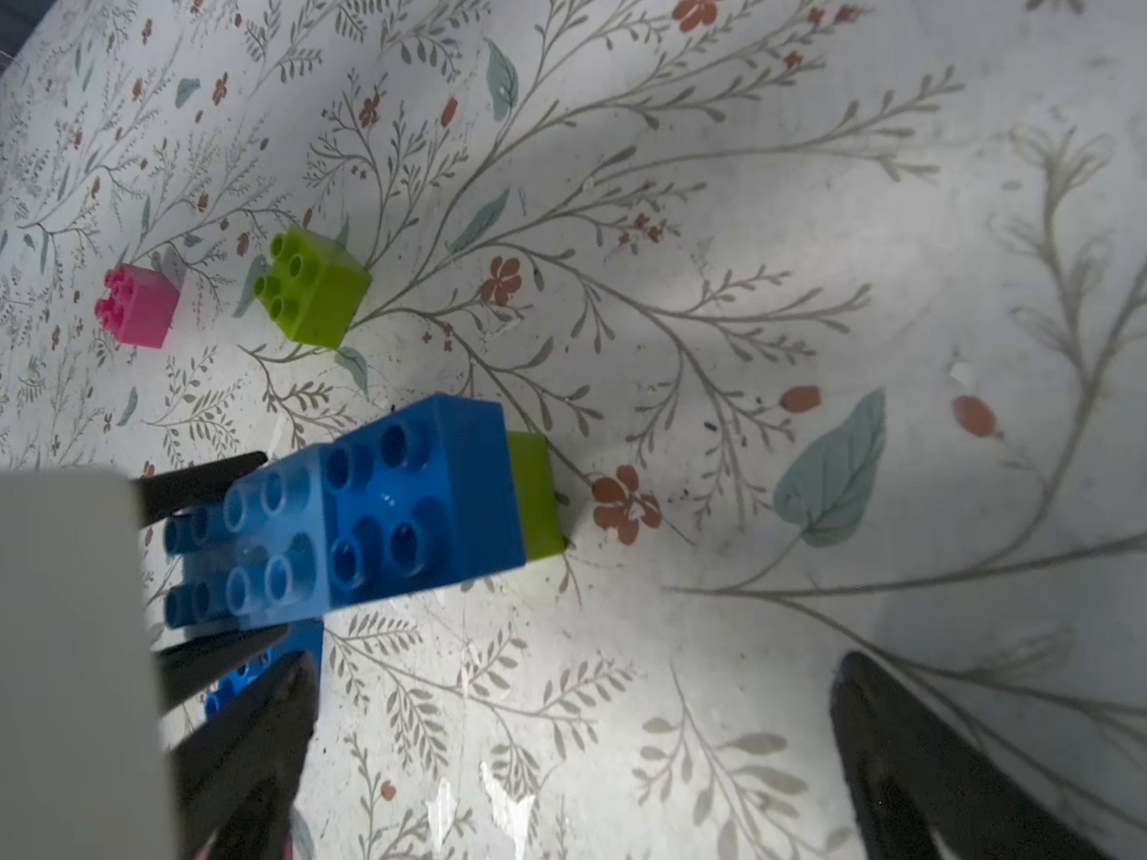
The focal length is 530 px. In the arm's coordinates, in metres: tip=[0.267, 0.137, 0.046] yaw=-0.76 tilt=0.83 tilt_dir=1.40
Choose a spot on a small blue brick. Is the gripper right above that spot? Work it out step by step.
Small blue brick: pixel (385, 514)
Going straight down, the gripper lands at: (665, 633)
Error right in the image ~ -0.031 m
Error up in the image ~ 0.027 m
Image right, in the arm's axes = (cos(yaw), sin(yaw)) = (cos(-0.76), sin(-0.76)) = (0.725, -0.689)
Image up, in the arm's axes = (-sin(yaw), cos(yaw)) = (0.689, 0.725)
Move = error right * image right + error up * image up = -0.031 * (0.725, -0.689) + 0.027 * (0.689, 0.725) = (-0.004, 0.041) m
Target = tip + move = (0.267, 0.137) + (-0.004, 0.041) = (0.263, 0.178) m
Distance to move = sqrt((-0.004)**2 + 0.041**2) = 0.041 m
Lined up (within 0.02 m)? 0.041 >= 0.02, so no
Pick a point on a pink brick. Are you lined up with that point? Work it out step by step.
Pink brick: pixel (138, 307)
Going straight down, the gripper lands at: (665, 633)
Error right in the image ~ -0.279 m
Error up in the image ~ 0.115 m
Image right, in the arm's axes = (cos(yaw), sin(yaw)) = (cos(-0.76), sin(-0.76)) = (0.725, -0.689)
Image up, in the arm's axes = (-sin(yaw), cos(yaw)) = (0.689, 0.725)
Move = error right * image right + error up * image up = -0.279 * (0.725, -0.689) + 0.115 * (0.689, 0.725) = (-0.123, 0.276) m
Target = tip + move = (0.267, 0.137) + (-0.123, 0.276) = (0.144, 0.413) m
Distance to move = sqrt((-0.123)**2 + 0.276**2) = 0.302 m
Lined up (within 0.02 m)? 0.302 >= 0.02, so no
